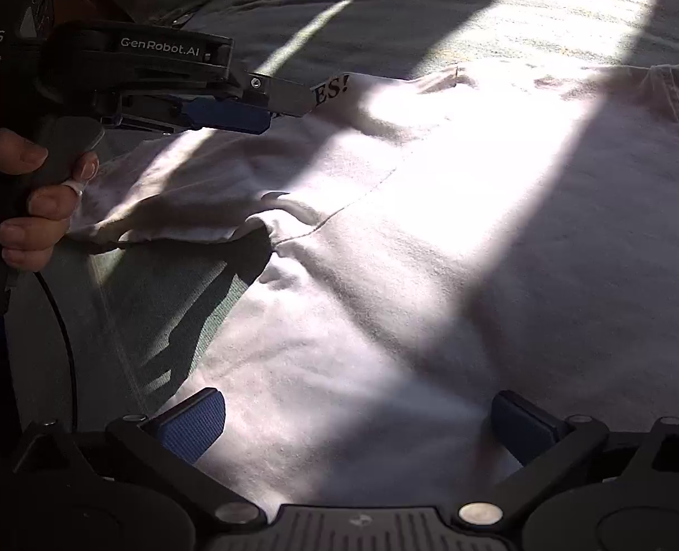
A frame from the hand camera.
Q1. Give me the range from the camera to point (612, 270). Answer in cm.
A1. Approximately 13.5 centimeters

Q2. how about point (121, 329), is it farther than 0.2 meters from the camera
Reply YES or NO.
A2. YES

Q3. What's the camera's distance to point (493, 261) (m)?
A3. Approximately 0.161 meters

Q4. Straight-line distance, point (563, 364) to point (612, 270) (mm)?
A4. Approximately 43 millimeters

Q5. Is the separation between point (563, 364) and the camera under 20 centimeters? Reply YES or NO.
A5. YES

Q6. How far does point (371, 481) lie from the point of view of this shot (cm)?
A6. Approximately 14.1 centimeters

